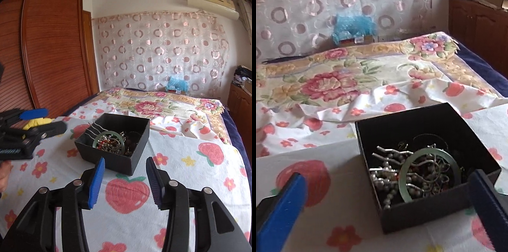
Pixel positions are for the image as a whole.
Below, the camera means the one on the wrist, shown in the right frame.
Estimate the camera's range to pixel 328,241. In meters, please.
0.213
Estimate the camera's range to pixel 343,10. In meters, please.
1.801
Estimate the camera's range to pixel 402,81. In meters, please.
1.022
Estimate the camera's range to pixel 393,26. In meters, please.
1.956
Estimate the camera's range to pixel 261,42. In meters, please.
1.718
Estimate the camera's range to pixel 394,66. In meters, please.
1.145
